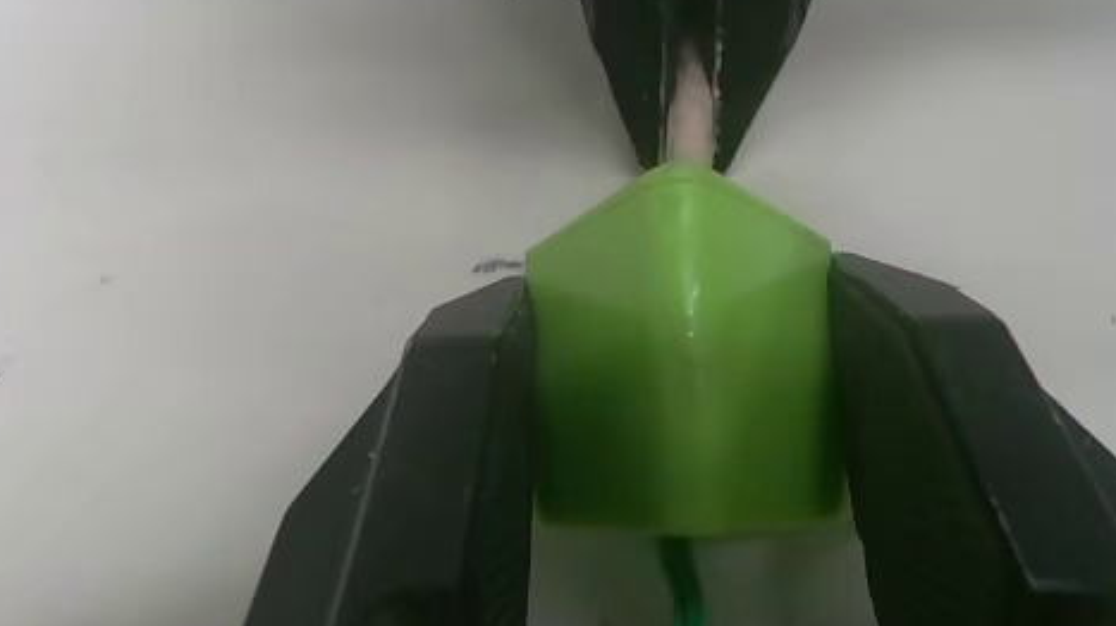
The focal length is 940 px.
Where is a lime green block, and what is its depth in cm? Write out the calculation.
Pixel: (679, 297)
Opposite edges: (675, 165), (691, 533)
Span in pixels = sqrt((691 - 675)^2 + (533 - 165)^2) = 368 px
Real span: about 3.3 cm
Distance = focal length * real span / span in pixels = 940 * 3.3 / 368 = 8.4 cm
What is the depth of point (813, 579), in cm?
8.9
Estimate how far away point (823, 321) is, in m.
0.088
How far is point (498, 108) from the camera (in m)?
0.111
